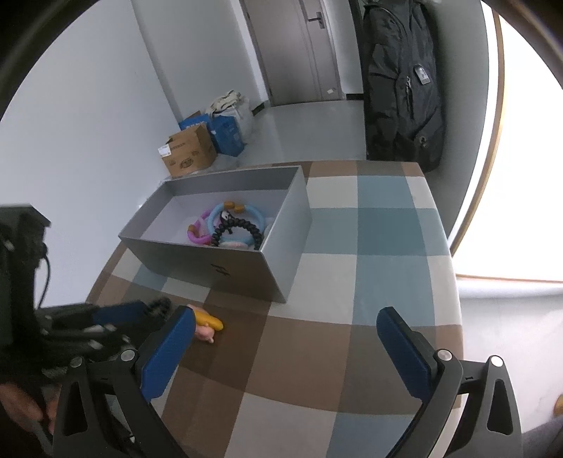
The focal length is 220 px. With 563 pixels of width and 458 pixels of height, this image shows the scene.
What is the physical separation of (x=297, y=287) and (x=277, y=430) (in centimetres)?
11.1

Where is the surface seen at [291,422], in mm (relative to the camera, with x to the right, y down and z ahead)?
(3, 113, 104)

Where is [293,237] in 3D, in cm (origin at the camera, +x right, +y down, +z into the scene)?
(0.5, -0.6, 16.9)

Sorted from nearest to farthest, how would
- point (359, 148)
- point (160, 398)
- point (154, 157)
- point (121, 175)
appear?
point (160, 398), point (121, 175), point (154, 157), point (359, 148)

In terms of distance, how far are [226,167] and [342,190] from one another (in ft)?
3.442

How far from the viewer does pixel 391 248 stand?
17.5cm

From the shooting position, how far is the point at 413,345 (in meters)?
0.069

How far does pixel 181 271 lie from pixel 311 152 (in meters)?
1.211

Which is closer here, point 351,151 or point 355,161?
point 355,161

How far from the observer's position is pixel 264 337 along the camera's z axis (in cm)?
15.0

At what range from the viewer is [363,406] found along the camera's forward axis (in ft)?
0.334

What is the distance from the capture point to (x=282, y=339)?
0.481 feet

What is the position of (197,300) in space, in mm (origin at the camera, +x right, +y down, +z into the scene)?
(-83, 52, 185)

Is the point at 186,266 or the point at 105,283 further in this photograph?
the point at 105,283

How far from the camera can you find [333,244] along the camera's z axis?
19.3 centimetres

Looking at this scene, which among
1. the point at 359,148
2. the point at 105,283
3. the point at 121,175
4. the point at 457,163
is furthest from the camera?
the point at 359,148

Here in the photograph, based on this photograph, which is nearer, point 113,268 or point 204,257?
point 204,257

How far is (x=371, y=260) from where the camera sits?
0.566 feet

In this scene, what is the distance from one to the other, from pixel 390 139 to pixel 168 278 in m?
0.454

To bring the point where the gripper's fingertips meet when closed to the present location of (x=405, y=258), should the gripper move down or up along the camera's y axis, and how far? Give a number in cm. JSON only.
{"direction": "up", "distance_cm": 2.5}

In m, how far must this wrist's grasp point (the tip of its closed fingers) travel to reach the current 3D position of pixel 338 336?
0.044

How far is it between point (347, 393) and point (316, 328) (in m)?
0.053

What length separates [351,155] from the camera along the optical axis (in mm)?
1105

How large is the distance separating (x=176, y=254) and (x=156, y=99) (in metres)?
1.322

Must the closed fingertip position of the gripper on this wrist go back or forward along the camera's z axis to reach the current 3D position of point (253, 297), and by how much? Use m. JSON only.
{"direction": "forward", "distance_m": 0.044}

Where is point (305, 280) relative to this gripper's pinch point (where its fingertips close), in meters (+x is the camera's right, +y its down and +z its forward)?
(0.014, -0.007, 0.046)

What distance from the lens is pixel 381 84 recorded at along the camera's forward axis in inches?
11.50
